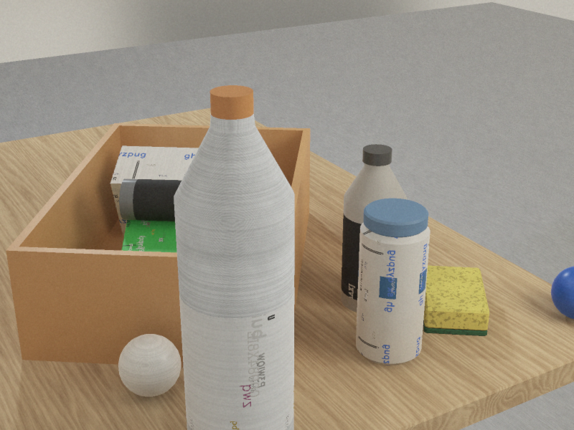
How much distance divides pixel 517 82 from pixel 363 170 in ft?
13.287

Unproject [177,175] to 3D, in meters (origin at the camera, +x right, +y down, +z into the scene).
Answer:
(-0.131, -0.048, 1.038)

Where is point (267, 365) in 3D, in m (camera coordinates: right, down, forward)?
(-0.015, 0.112, 0.647)

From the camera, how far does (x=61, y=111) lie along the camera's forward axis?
13.875ft

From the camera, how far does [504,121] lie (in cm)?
408.7

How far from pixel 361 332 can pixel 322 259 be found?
21.8 cm

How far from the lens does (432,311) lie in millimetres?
883

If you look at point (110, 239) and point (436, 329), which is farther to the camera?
point (110, 239)

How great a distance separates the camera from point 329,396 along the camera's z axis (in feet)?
2.610

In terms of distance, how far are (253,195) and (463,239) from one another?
56.3 cm

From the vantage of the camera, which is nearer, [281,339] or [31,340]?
[281,339]

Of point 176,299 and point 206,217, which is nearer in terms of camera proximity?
point 206,217

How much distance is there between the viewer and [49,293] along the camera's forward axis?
81.7 cm

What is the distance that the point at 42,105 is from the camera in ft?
14.161

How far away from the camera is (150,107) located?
4.284 meters

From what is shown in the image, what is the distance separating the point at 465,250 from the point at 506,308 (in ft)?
0.469

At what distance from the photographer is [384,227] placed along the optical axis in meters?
0.781
